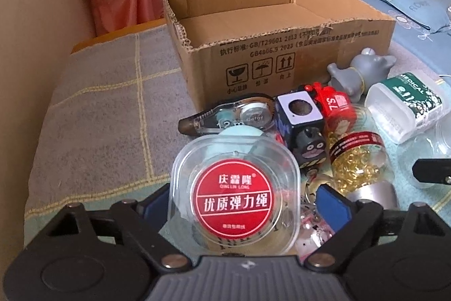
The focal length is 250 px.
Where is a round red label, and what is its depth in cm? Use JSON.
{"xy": [233, 194], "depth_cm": 12.9}
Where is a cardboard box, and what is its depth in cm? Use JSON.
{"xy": [263, 34], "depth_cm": 19.3}
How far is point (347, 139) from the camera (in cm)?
16.8
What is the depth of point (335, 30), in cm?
22.0
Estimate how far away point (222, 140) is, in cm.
14.1
